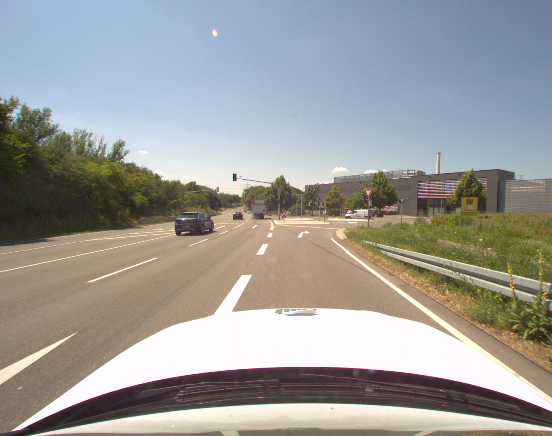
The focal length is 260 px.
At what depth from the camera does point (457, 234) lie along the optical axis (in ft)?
55.2

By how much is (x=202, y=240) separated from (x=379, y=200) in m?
45.6

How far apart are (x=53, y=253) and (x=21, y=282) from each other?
215 inches

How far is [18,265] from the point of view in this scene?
8.36 m

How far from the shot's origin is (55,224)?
2207cm

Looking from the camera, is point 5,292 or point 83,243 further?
point 83,243

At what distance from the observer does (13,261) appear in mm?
9107

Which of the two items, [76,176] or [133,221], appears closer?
[76,176]

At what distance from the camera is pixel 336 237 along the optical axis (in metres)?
14.1

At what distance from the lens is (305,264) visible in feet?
24.1

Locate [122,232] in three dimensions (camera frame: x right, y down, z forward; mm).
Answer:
(-12125, 1152, 21381)

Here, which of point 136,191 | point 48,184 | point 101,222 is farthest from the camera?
point 136,191

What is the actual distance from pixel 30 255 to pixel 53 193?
55.3ft

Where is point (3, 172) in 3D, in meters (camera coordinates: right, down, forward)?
(-18.04, -3.01, 18.29)

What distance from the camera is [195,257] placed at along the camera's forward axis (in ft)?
29.2

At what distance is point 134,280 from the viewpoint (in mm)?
6134

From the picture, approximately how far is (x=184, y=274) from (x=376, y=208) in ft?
176

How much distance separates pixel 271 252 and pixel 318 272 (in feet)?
11.2

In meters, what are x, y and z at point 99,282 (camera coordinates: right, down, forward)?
(-3.84, 1.38, 5.95)

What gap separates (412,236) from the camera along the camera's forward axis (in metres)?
11.6

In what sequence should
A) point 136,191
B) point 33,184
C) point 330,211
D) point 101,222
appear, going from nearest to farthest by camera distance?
point 33,184 → point 101,222 → point 136,191 → point 330,211

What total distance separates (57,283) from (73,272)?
1227mm

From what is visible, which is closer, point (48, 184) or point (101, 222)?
point (48, 184)
